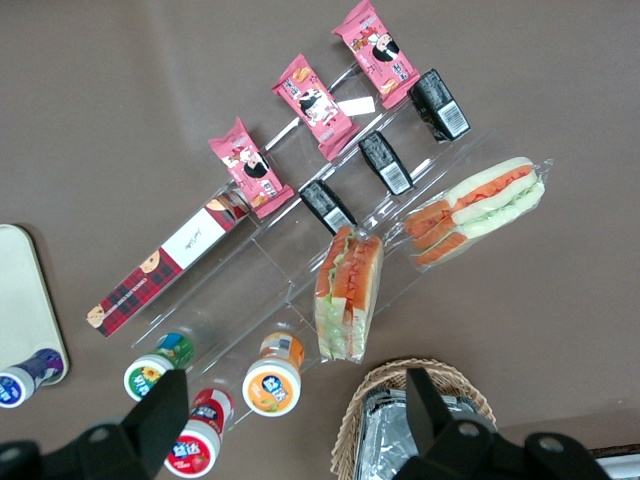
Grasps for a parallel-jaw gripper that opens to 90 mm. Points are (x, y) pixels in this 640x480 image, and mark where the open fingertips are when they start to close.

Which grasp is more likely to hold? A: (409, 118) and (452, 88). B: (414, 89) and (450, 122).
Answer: A

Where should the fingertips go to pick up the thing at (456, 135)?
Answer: [[418, 72], [464, 138]]

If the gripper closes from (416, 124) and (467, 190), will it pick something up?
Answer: No

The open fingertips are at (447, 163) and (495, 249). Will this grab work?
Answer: Yes

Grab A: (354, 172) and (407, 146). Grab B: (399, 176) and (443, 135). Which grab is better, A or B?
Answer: A

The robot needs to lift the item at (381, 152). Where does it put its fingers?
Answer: [[365, 177], [402, 151]]

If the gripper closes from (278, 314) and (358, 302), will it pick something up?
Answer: No

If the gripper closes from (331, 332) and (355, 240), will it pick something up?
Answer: No

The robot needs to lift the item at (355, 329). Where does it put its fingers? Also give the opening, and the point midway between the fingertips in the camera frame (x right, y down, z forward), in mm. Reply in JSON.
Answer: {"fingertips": [[301, 300], [385, 290]], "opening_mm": 76, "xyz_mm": [17, 49, 349]}

